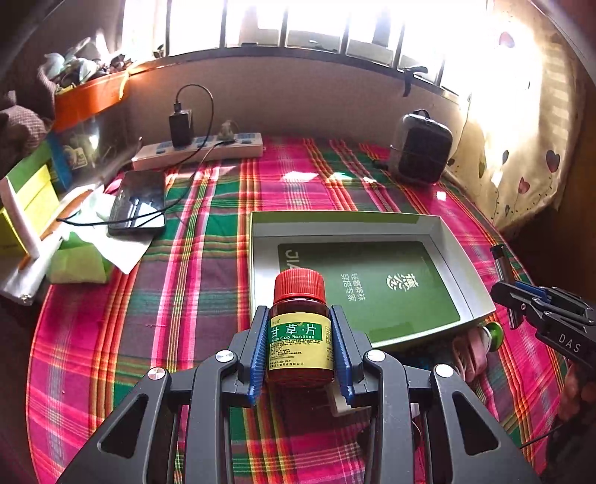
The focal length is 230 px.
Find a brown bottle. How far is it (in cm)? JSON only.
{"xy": [301, 345], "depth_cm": 8.8}
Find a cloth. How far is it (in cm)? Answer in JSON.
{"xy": [178, 308], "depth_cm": 18.1}
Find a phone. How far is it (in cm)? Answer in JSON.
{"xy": [141, 194], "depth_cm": 25.9}
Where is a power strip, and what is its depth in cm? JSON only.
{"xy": [152, 157], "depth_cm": 33.1}
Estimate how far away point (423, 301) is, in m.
0.21
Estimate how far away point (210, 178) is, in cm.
32.9
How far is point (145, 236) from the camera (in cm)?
22.4
